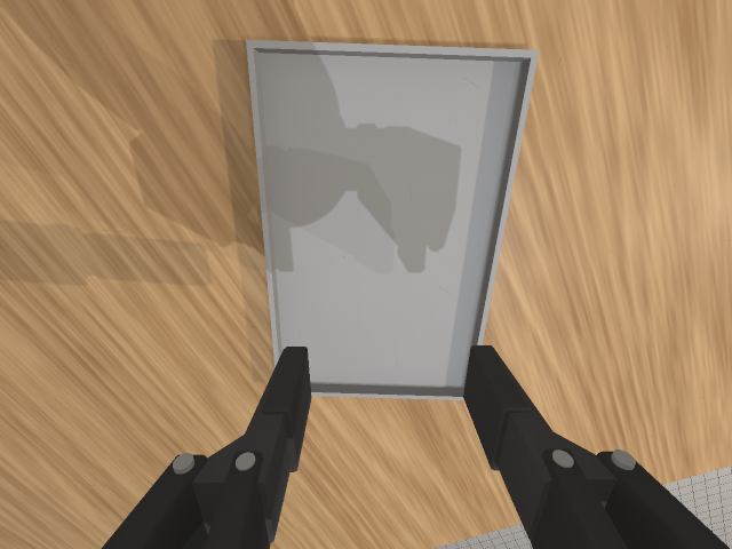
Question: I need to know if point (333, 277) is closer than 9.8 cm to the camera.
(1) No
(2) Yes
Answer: (1) No

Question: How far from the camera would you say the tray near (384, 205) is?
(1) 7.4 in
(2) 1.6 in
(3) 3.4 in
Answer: (1) 7.4 in

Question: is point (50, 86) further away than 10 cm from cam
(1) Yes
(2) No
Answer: (1) Yes

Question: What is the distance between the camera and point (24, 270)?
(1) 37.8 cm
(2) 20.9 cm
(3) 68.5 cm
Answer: (2) 20.9 cm

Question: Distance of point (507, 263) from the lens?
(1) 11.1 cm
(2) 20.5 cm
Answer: (2) 20.5 cm

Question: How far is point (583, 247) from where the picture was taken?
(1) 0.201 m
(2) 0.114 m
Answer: (1) 0.201 m

